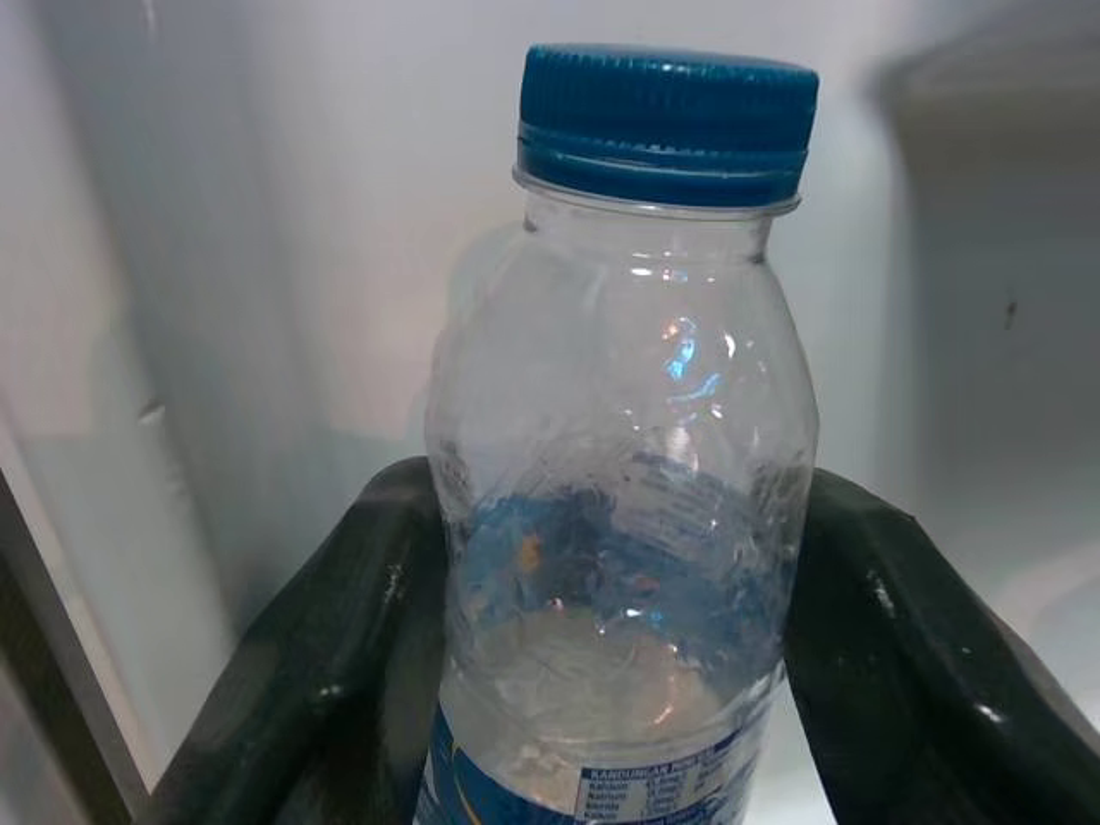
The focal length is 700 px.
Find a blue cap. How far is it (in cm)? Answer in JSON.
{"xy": [621, 121], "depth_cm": 6.5}
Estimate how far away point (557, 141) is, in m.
0.068
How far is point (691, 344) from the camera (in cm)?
7.7
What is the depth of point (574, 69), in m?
0.065
